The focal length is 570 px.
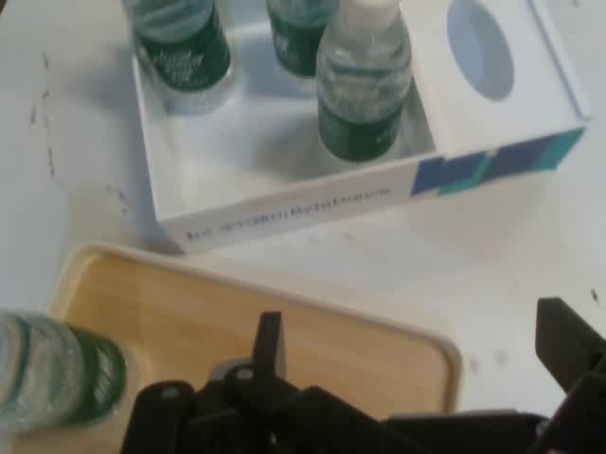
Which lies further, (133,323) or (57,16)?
(57,16)

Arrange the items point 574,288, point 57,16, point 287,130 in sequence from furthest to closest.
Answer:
point 57,16 > point 287,130 > point 574,288

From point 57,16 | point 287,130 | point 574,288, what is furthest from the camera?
point 57,16

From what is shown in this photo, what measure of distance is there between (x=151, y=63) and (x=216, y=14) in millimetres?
61

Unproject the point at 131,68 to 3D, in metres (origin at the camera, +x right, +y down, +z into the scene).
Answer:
(-0.151, -0.138, 0.504)

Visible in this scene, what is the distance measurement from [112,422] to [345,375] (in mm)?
166

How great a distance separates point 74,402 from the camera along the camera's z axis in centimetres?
31.1

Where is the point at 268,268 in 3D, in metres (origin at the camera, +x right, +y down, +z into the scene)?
(-0.027, 0.032, 0.439)

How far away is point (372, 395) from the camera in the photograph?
0.402m

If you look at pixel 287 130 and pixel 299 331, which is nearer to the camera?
pixel 299 331

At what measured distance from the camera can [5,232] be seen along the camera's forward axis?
0.462 meters

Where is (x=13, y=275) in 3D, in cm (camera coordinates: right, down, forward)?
(-22.5, 3.9, 45.0)

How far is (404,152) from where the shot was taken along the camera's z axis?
0.438 metres

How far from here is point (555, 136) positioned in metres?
0.388

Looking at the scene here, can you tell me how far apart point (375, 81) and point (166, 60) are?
159 millimetres

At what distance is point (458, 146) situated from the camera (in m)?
0.382

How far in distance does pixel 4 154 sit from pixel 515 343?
1.420 feet

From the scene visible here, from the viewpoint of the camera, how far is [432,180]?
414 mm

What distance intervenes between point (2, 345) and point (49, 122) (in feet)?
0.927

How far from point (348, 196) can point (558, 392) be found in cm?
19.8

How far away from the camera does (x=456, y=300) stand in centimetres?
42.2

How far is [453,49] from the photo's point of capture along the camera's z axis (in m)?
0.407
